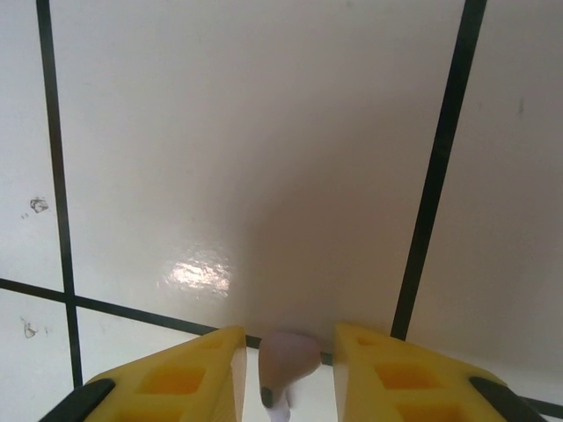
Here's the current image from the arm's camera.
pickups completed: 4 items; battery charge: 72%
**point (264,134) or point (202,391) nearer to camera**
Point (202,391).

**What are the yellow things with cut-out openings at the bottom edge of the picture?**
They are the two fingers of the gripper.

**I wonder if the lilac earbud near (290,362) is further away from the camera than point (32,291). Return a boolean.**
False

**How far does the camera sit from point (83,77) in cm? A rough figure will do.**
9 centimetres.

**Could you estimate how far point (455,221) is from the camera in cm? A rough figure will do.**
8 centimetres.

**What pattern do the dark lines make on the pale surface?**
The dark lines cross to form a grid, like the joints between tiles.

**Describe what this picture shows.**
A yellow two-fingered gripper is over a glossy white surface with dark grid lines, with a small pinkish-lilac object that looks like an earbud between its fingers.

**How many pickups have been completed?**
4 items have been picked up so far.

